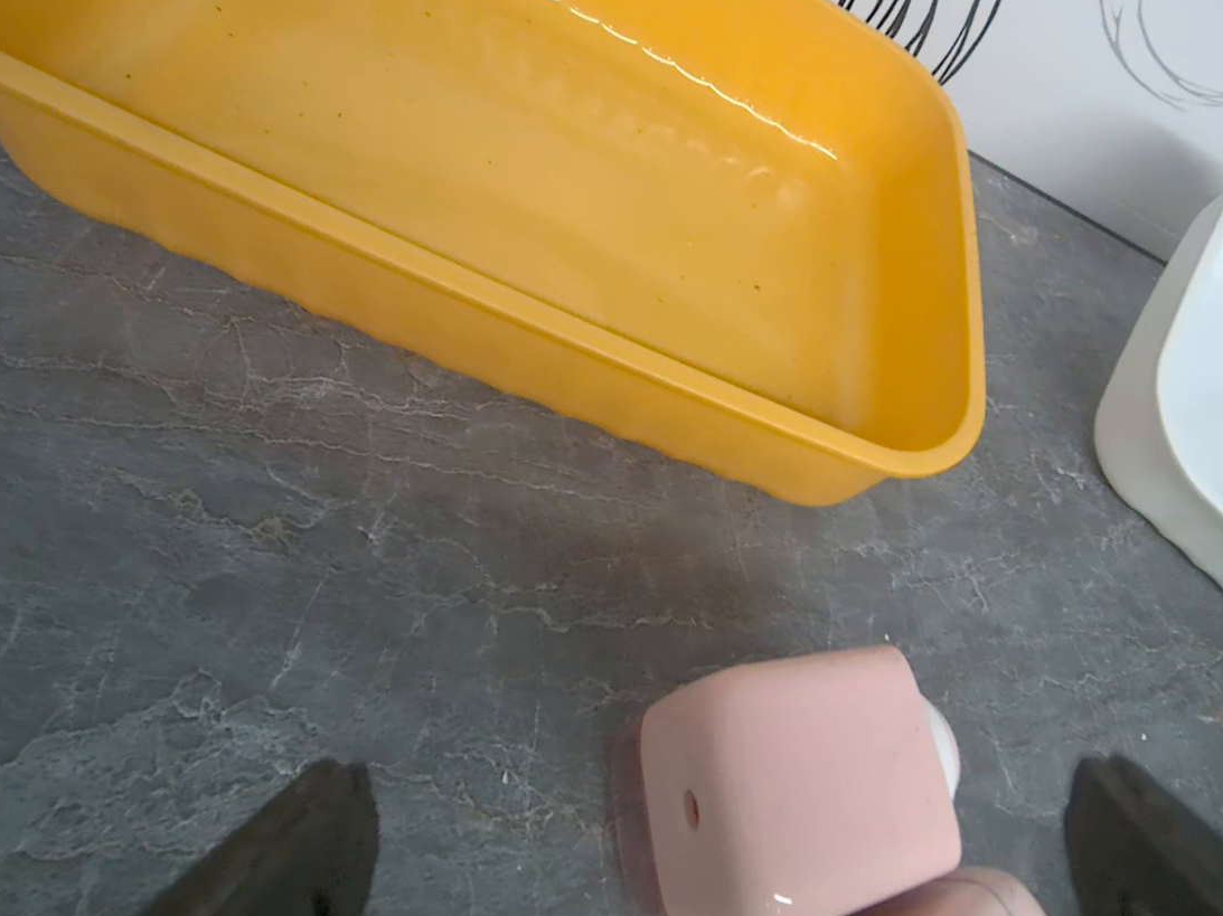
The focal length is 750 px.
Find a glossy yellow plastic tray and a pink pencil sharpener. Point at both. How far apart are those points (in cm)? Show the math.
Glossy yellow plastic tray: pixel (323, 25), depth ≈ 31.9 cm
Pink pencil sharpener: pixel (786, 774), depth ≈ 17.4 cm
Difference across the image ≈ 29.0 cm
Depth difference = 31.9 - 17.4 = 14.5 cm
Distance = sqrt(difference across the image^2 + depth difference^2) = sqrt(29.0^2 + 14.5^2) = 32.4 cm
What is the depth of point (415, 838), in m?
0.202
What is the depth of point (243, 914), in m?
0.073
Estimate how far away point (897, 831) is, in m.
0.180
